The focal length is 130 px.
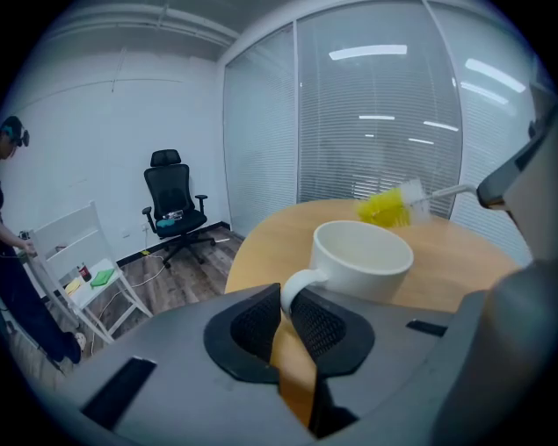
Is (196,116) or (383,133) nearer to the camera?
(383,133)

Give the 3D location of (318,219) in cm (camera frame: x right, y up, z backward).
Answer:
(12.1, 0.9, -39.5)

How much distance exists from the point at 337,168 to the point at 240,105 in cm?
124.3

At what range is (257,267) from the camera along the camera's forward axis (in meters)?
0.204

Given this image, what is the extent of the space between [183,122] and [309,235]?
195.6 cm

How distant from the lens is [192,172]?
4.776 feet

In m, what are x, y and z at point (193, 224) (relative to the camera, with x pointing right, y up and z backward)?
(-0.816, -0.015, -1.153)

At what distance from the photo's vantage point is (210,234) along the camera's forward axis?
179.8 centimetres

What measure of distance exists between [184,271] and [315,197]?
1.407m

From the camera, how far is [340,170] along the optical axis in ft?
2.648

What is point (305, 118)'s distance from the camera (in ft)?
2.670

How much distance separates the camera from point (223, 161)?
1551 mm

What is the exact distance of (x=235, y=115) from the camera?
1.205 m

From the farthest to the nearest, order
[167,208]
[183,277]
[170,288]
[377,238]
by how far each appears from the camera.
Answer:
[167,208] → [183,277] → [170,288] → [377,238]

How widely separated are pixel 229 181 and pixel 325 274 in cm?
173.6

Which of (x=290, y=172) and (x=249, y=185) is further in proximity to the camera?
(x=249, y=185)

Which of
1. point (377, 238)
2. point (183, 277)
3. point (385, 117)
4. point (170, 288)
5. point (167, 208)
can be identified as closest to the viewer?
point (377, 238)

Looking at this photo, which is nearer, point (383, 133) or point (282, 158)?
point (383, 133)

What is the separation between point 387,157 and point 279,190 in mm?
855

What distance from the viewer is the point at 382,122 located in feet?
1.761

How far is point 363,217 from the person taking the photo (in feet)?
0.642

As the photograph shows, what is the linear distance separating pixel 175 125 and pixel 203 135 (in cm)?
37.7

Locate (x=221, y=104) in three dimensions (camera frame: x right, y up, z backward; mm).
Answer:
(-737, 1508, -1268)
